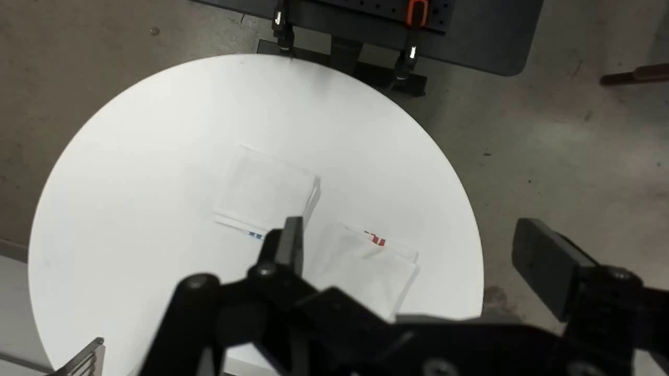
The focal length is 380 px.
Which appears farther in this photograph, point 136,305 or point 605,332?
point 136,305

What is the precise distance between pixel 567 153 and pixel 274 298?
164.2cm

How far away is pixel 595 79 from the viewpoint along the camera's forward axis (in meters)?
1.43

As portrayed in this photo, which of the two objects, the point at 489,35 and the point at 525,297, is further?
the point at 525,297

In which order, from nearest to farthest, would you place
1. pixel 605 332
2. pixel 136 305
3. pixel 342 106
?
pixel 605 332
pixel 342 106
pixel 136 305

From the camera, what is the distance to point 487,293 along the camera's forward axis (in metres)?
1.55

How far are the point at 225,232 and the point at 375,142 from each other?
1.121ft

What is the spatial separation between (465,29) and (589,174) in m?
1.18

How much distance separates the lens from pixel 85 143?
74.0 cm

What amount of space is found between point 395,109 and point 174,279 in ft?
1.81

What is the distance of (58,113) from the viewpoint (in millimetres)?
1461

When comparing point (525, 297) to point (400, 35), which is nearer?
point (400, 35)

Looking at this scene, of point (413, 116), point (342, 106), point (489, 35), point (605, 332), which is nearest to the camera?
point (605, 332)

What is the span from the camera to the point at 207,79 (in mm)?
721

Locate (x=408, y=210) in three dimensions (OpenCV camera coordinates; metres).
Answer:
(0.142, 0.042, 0.747)

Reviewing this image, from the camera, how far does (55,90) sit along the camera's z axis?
1.45 m

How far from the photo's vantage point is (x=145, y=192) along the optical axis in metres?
0.75

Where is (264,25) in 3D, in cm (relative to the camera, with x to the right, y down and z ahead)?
(-25.9, -59.5, 140.2)

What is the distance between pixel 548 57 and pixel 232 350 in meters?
1.44

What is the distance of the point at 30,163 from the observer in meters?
1.50

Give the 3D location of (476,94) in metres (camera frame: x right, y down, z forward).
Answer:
(0.530, -0.352, 1.441)

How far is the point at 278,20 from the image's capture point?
1.849 ft

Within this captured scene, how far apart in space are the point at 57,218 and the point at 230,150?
0.38 metres
